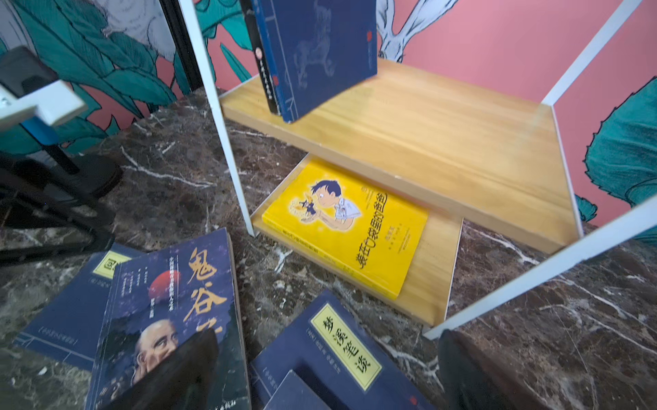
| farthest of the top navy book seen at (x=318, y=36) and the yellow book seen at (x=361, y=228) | The yellow book. |
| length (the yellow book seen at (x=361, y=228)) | 20.6 cm. |
